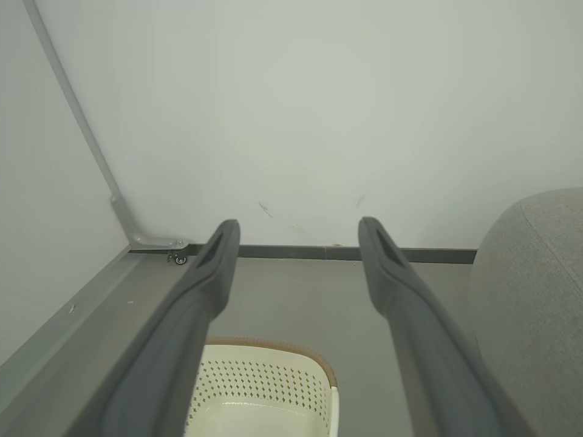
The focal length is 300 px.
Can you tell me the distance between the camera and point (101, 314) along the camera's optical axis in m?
0.847

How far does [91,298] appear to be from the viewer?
0.861 meters

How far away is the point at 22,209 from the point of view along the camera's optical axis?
2.233ft

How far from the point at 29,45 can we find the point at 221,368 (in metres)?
0.899

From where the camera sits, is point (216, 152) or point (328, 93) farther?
point (216, 152)

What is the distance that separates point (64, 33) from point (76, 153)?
12.22 inches

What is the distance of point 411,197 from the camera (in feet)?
2.461

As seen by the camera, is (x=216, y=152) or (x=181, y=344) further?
(x=216, y=152)

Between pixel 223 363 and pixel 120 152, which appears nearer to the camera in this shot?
pixel 223 363

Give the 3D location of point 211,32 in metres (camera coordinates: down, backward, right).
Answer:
(-0.411, -0.646, -0.177)

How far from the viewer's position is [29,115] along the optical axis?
0.700 m

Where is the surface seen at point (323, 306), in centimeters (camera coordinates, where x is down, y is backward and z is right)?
(22.0, -75.5, 8.1)

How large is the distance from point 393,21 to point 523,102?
30.3 cm

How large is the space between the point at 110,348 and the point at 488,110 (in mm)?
1030

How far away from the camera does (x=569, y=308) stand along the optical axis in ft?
0.957

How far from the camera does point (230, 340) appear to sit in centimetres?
53.5

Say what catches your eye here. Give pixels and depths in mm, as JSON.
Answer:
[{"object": "basket", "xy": [264, 389], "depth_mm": 557}]

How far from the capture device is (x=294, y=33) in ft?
2.001
